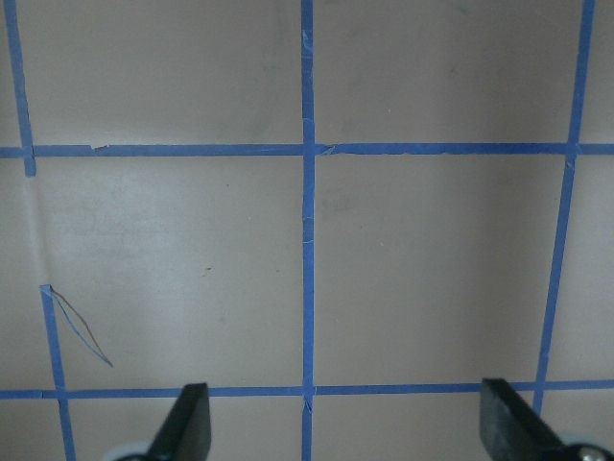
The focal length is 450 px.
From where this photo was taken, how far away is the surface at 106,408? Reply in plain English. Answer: The depth is 45.0 cm.
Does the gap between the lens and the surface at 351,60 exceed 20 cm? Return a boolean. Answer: True
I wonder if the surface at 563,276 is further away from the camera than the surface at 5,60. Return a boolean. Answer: True
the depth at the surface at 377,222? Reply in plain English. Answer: The surface at 377,222 sits about 41.4 cm away.
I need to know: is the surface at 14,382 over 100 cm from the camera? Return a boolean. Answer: False
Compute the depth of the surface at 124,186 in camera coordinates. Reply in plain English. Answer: Close to 39.9 cm.
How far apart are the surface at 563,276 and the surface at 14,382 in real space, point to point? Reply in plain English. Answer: Close to 54.9 cm.
